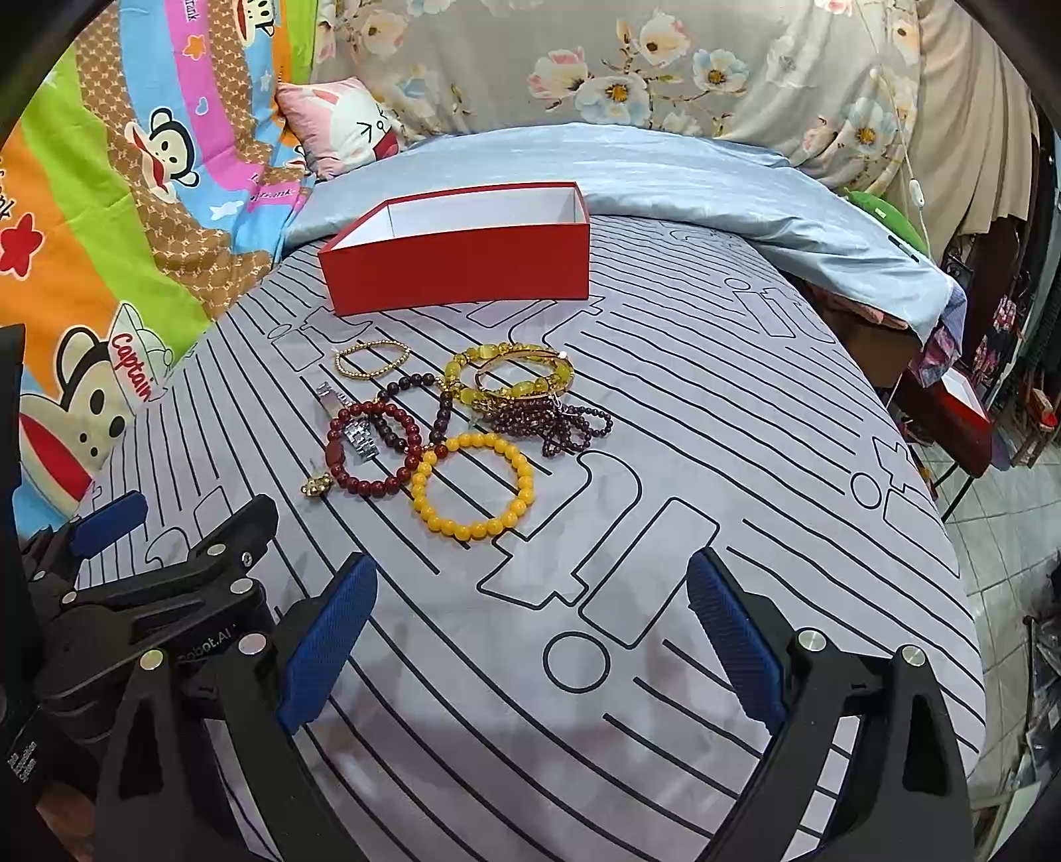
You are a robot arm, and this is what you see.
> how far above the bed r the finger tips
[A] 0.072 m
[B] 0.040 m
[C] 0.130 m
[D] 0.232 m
B
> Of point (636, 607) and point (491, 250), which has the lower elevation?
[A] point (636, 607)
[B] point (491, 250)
A
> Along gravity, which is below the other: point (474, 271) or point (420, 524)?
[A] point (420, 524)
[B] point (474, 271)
A
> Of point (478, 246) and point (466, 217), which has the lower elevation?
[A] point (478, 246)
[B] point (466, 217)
B
